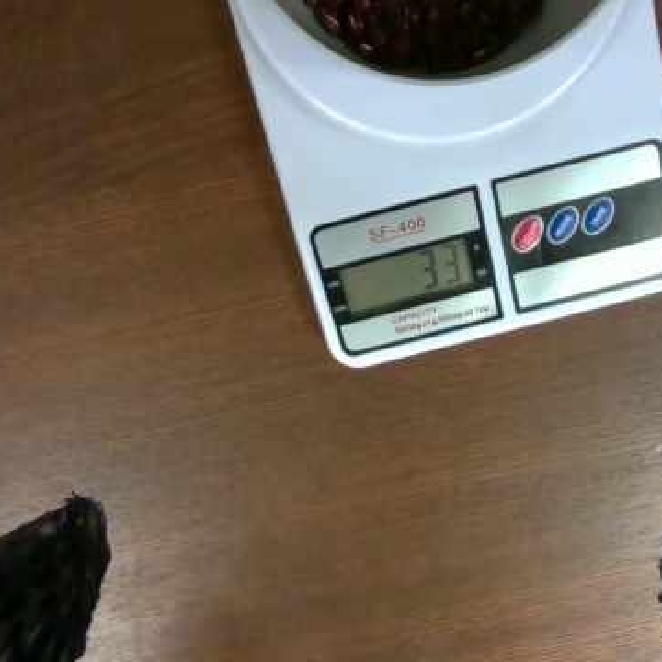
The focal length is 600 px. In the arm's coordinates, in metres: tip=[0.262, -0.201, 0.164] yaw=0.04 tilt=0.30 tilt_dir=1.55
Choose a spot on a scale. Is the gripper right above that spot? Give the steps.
Scale: pixel (482, 190)
Going straight down, the gripper lands at: (387, 355)
Error right in the picture ≈ 0.036 m
Error up in the picture ≈ 0.067 m
Picture right, in the arm's axes = (cos(yaw), sin(yaw)) = (cos(0.04), sin(0.04)) = (0.999, 0.040)
Picture up, in the arm's axes = (-sin(yaw), cos(yaw)) = (-0.040, 0.999)
Move = error right × picture right + error up × picture up = 0.036 × (0.999, 0.040) + 0.067 × (-0.040, 0.999) = (0.033, 0.068) m
Goal = tip + move = (0.262, -0.201) + (0.033, 0.068) = (0.295, -0.133) m
Length of the move = √(0.033² + 0.068²) = 0.076 m
Lined up (within 0.02 m)? 0.076 ≥ 0.02, so no
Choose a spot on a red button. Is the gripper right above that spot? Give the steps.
Red button: pixel (528, 232)
Going straight down, the gripper lands at: (387, 355)
Error right in the picture ≈ 0.056 m
Error up in the picture ≈ 0.051 m
Picture right, in the arm's axes = (cos(yaw), sin(yaw)) = (cos(0.04), sin(0.04)) = (0.999, 0.040)
Picture up, in the arm's axes = (-sin(yaw), cos(yaw)) = (-0.040, 0.999)
Move = error right × picture right + error up × picture up = 0.056 × (0.999, 0.040) + 0.051 × (-0.040, 0.999) = (0.054, 0.053) m
Goal = tip + move = (0.262, -0.201) + (0.054, 0.053) = (0.316, -0.148) m
Length of the move = √(0.054² + 0.053²) = 0.076 m
Lined up (within 0.02 m)? 0.076 ≥ 0.02, so no
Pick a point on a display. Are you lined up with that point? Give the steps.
Display: pixel (425, 273)
Going straight down, the gripper lands at: (387, 355)
Error right in the picture ≈ 0.014 m
Error up in the picture ≈ 0.034 m
Picture right, in the arm's axes = (cos(yaw), sin(yaw)) = (cos(0.04), sin(0.04)) = (0.999, 0.040)
Picture up, in the arm's axes = (-sin(yaw), cos(yaw)) = (-0.040, 0.999)
Move = error right × picture right + error up × picture up = 0.014 × (0.999, 0.040) + 0.034 × (-0.040, 0.999) = (0.013, 0.035) m
Goal = tip + move = (0.262, -0.201) + (0.013, 0.035) = (0.275, -0.166) m
Length of the move = √(0.013² + 0.035²) = 0.037 m
Lined up (within 0.02 m)? 0.037 ≥ 0.02, so no
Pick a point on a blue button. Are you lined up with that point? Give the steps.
Blue button: pixel (602, 210)
Going straight down, the gripper lands at: (387, 355)
Error right in the picture ≈ 0.084 m
Error up in the picture ≈ 0.060 m
Picture right, in the arm's axes = (cos(yaw), sin(yaw)) = (cos(0.04), sin(0.04)) = (0.999, 0.040)
Picture up, in the arm's axes = (-sin(yaw), cos(yaw)) = (-0.040, 0.999)
Move = error right × picture right + error up × picture up = 0.084 × (0.999, 0.040) + 0.060 × (-0.040, 0.999) = (0.082, 0.063) m
Goal = tip + move = (0.262, -0.201) + (0.082, 0.063) = (0.344, -0.138) m
Length of the move = √(0.082² + 0.063²) = 0.103 m
Lined up (within 0.02 m)? 0.103 ≥ 0.02, so no
